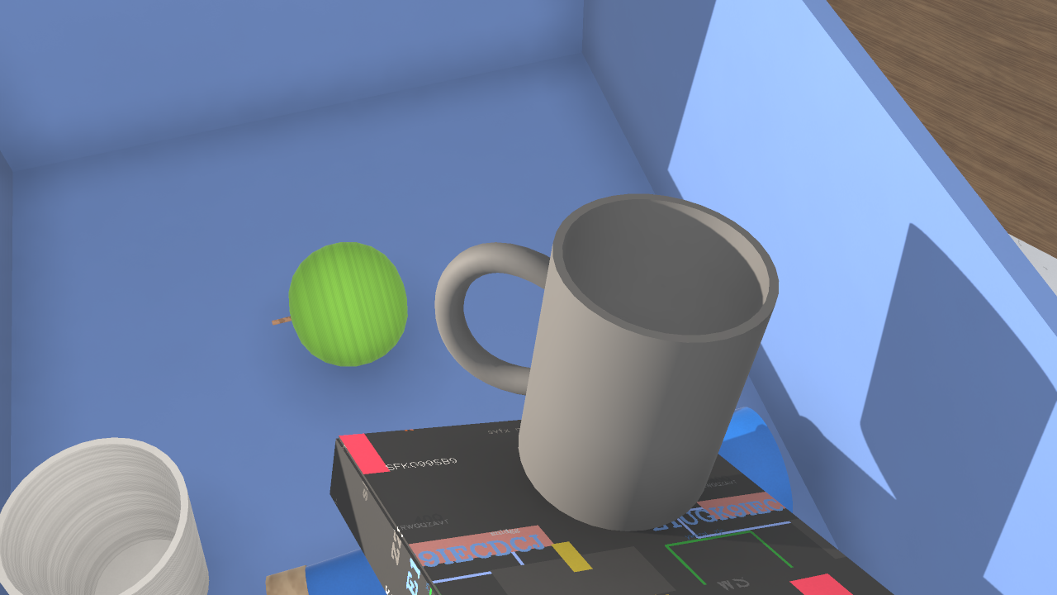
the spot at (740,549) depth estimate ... 340 millimeters.
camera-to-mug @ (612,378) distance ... 295 millimeters.
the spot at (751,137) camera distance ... 468 millimeters.
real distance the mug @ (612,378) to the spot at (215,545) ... 280 millimeters.
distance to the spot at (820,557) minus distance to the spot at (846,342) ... -81 millimeters.
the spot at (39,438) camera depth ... 526 millimeters.
